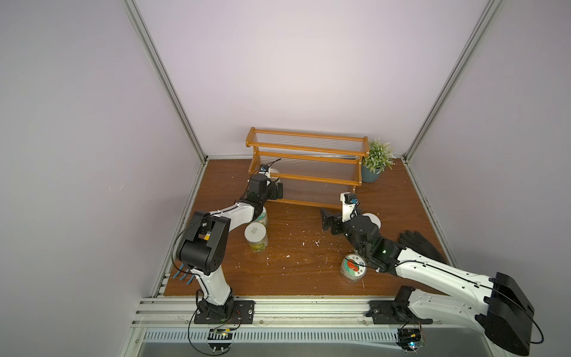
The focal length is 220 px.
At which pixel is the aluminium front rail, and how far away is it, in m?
(299, 314), 0.754 m
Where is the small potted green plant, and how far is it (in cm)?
(380, 158), 98.1 cm
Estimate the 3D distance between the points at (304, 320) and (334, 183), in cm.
51.6
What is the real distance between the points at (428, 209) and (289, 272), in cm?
74.9
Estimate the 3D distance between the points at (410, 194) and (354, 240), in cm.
64.8
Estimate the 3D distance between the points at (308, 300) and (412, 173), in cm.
89.1
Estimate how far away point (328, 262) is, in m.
0.861
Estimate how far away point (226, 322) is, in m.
0.725
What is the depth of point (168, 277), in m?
0.839
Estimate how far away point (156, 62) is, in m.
0.839
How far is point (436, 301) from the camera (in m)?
0.572
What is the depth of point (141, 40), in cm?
77.8
